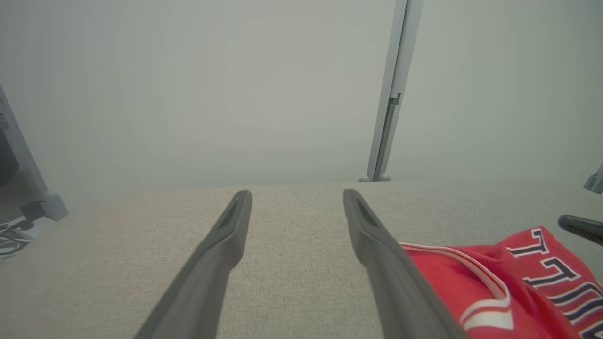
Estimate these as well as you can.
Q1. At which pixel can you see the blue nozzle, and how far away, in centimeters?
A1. not in this picture

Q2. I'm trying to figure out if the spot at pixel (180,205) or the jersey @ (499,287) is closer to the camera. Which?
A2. jersey @ (499,287)

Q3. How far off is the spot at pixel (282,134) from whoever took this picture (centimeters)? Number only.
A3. 63.5

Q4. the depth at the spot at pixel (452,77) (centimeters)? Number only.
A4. 63.4

